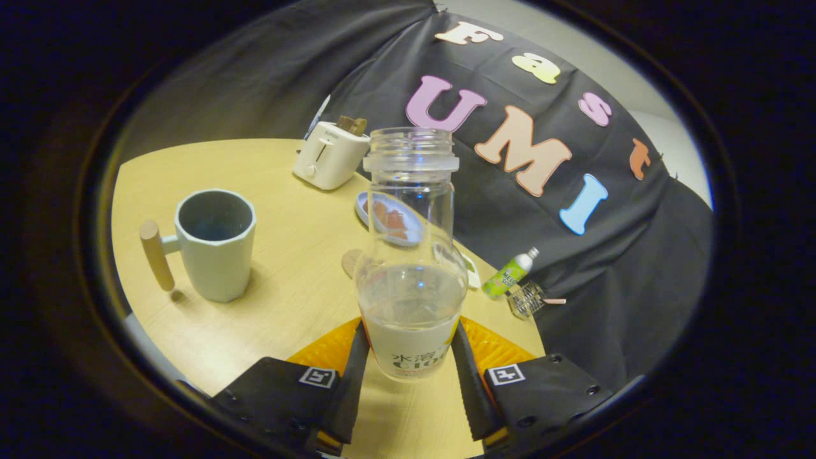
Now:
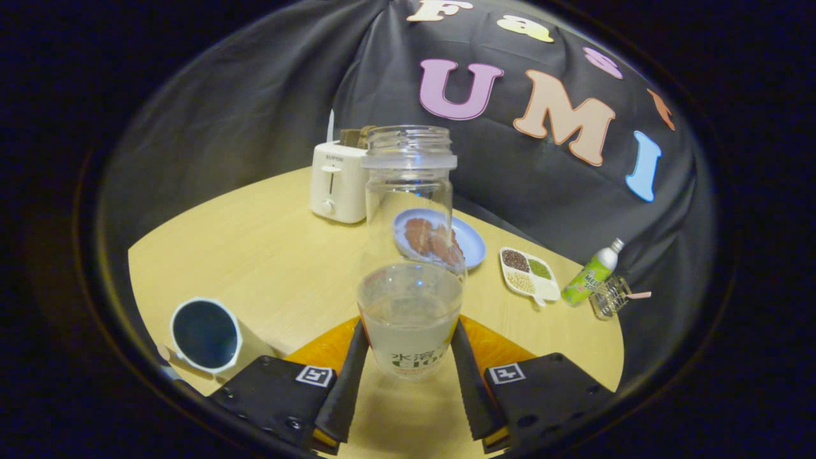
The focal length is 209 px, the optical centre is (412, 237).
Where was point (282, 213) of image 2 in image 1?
[265, 168]
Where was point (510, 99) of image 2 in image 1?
[481, 126]
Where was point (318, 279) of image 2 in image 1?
[290, 221]
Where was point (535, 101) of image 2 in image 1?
[501, 132]
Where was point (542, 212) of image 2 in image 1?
[476, 224]
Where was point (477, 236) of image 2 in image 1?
[417, 225]
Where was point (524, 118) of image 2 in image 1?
[485, 144]
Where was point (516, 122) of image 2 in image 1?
[478, 146]
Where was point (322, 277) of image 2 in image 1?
[294, 221]
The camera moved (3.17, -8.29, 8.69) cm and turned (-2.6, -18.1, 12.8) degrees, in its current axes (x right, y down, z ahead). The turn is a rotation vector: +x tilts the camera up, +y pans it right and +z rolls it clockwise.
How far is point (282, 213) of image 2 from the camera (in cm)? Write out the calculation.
In image 1: (265, 168)
Lens distortion: too large to triangulate
Depth ≈ 40.5 cm
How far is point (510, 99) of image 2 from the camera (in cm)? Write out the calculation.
In image 1: (481, 126)
Lens distortion: too large to triangulate
Depth ≈ 45.9 cm
